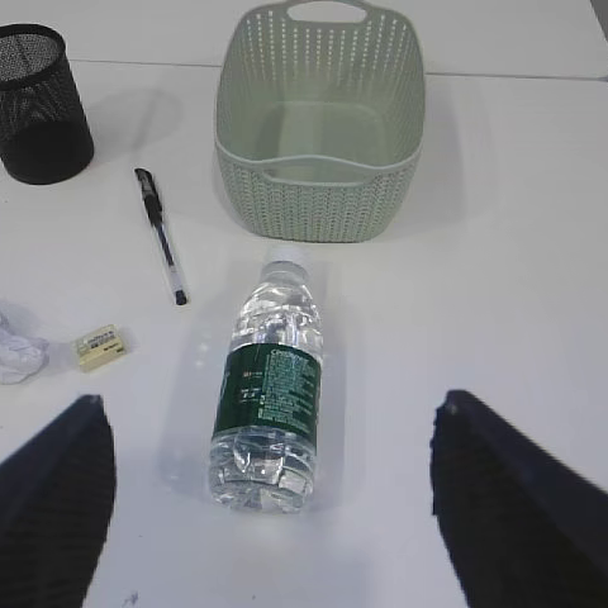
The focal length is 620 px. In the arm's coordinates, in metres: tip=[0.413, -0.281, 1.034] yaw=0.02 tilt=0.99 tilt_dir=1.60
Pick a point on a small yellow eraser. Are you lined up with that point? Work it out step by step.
Small yellow eraser: pixel (99, 347)
Spot straight below the gripper: (274, 583)
Error right in the picture: about -0.116 m
Error up in the picture: about 0.147 m
Picture right, in the arm's axes = (cos(yaw), sin(yaw)) = (cos(0.02), sin(0.02)) = (1.000, 0.020)
Picture up, in the arm's axes = (-sin(yaw), cos(yaw)) = (-0.020, 1.000)
Move = error right * picture right + error up * picture up = -0.116 * (1.000, 0.020) + 0.147 * (-0.020, 1.000) = (-0.119, 0.145) m
New position = tip + move = (0.413, -0.281) + (-0.119, 0.145) = (0.294, -0.136) m
Distance to move = sqrt((-0.119)^2 + 0.145^2) = 0.188 m
Lined up (within 0.02 m)? 0.188 >= 0.02, so no
